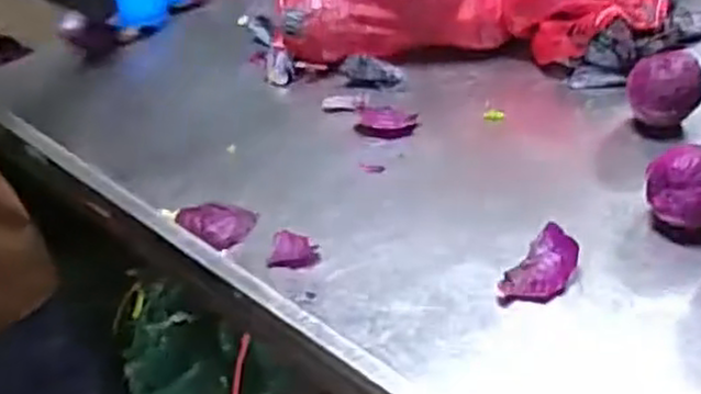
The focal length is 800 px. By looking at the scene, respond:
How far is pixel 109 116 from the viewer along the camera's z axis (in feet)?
3.884

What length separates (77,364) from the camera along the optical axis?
1204mm

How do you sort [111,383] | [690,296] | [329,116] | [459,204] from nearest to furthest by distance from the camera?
[690,296]
[459,204]
[329,116]
[111,383]

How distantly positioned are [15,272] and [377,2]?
607 mm

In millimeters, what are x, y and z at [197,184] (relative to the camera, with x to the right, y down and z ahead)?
(-180, -15, 1022)

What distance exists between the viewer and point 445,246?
881 millimetres

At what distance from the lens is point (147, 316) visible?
1159 mm

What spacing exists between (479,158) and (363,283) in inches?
9.88

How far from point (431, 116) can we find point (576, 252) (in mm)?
342

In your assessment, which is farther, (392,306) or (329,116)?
(329,116)

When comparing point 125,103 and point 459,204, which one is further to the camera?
point 125,103

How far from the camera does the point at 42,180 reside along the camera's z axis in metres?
1.155

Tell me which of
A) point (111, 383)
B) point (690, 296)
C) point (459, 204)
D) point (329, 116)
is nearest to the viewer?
point (690, 296)

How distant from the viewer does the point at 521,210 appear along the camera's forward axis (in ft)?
2.989

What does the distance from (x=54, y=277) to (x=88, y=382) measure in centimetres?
17.0

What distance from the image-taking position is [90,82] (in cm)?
126.8

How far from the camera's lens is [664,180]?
2.727 ft

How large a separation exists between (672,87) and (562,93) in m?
0.204

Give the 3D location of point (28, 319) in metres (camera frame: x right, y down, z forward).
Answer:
(-0.418, 0.162, 1.159)

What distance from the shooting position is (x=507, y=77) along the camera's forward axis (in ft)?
3.819

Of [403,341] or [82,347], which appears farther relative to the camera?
[82,347]

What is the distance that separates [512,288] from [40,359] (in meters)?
0.707

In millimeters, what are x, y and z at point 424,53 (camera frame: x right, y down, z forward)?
(117, -225, 1246)
